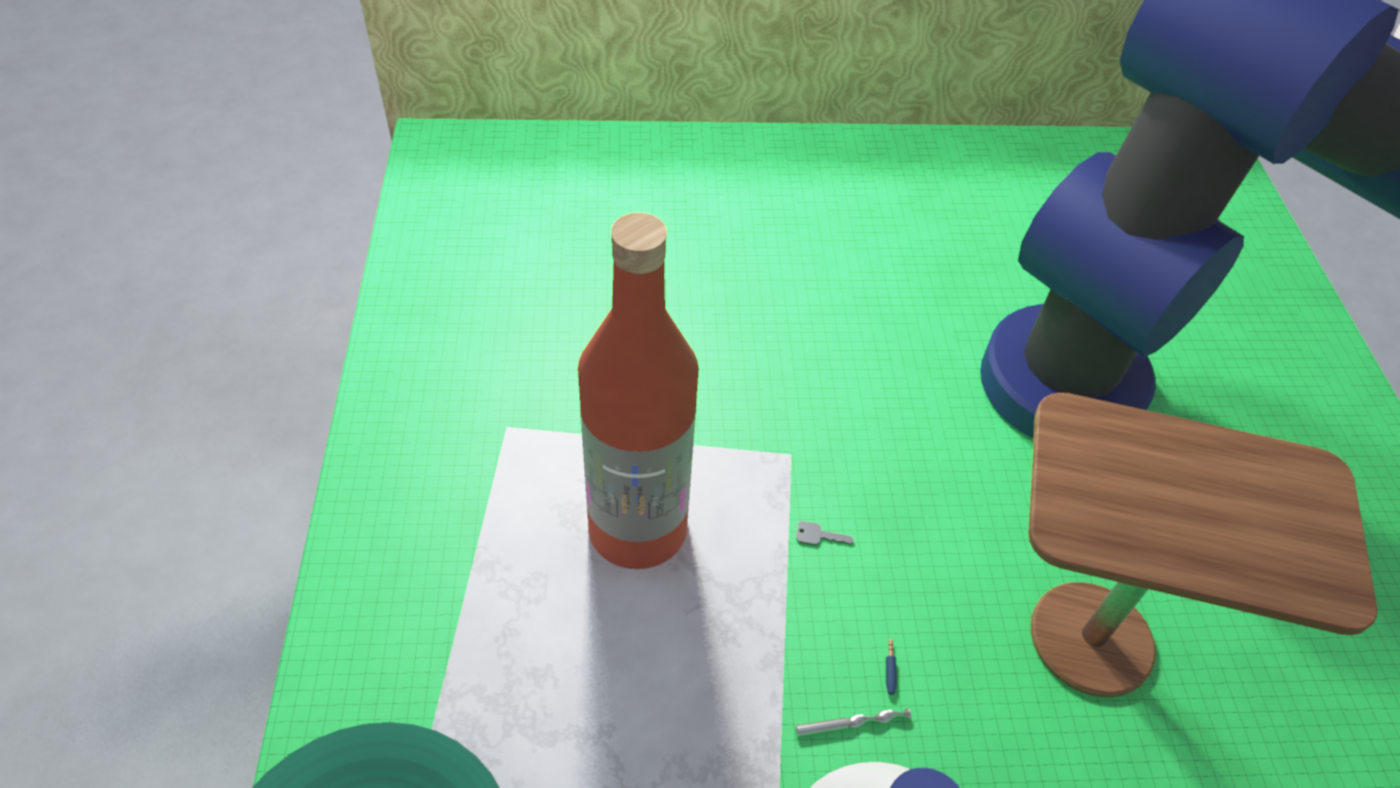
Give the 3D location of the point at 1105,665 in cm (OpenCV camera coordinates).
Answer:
(28.5, 19.1, 73.6)

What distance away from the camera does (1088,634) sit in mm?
740

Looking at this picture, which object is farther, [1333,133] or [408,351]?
[408,351]

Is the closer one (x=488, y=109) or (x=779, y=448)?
(x=779, y=448)

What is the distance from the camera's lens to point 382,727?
671 millimetres

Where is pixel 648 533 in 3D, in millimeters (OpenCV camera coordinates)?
(-36, 98, 736)

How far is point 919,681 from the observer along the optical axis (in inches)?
28.75

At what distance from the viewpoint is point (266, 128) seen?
2.373m

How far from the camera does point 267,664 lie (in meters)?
1.588

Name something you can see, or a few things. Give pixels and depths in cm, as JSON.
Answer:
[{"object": "key", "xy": [817, 534], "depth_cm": 79.6}]

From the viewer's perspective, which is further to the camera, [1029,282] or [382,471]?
[1029,282]

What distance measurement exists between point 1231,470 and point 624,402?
14.39 inches

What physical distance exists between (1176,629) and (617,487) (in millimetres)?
424

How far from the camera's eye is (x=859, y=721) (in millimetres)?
704

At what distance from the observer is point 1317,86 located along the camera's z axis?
61.1 cm

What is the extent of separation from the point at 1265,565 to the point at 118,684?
1.566m

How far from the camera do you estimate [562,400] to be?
0.869m

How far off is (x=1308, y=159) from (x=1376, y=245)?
1820 millimetres
